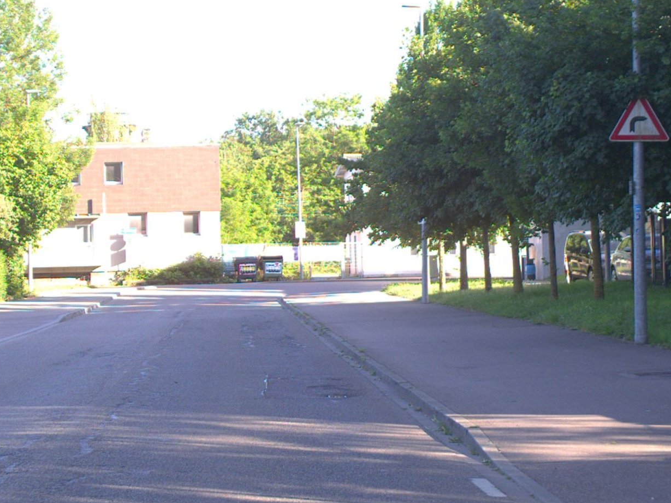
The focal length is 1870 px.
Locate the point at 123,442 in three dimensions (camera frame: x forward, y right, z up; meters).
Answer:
(13.91, -1.58, -1.42)

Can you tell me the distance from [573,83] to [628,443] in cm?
1387

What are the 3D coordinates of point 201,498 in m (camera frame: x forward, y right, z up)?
(10.92, -0.78, -1.44)

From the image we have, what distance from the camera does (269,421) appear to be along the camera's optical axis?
15971 millimetres

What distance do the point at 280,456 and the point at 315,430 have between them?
1.99m

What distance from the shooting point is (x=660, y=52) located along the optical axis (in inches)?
1103

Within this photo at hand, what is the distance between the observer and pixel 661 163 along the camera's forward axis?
27.0 metres

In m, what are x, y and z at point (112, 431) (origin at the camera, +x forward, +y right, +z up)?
(14.78, -1.77, -1.42)

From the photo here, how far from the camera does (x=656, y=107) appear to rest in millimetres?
26642

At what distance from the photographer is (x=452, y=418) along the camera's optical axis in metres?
16.5

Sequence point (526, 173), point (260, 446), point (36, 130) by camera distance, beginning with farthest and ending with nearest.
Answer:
point (36, 130) → point (526, 173) → point (260, 446)

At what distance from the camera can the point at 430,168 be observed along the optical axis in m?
45.7

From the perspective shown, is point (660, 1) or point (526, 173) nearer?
point (660, 1)

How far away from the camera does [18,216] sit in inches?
2471

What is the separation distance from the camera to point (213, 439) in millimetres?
14361

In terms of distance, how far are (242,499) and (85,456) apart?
2.39m

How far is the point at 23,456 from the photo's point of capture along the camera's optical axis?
1308cm

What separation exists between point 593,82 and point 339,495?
1625cm

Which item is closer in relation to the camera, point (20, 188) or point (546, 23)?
point (546, 23)

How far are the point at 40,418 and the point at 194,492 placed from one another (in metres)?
5.08

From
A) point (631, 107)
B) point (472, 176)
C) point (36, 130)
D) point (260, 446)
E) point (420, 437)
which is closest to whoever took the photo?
point (260, 446)

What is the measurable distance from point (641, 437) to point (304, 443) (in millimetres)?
2543

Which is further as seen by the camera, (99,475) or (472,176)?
(472,176)
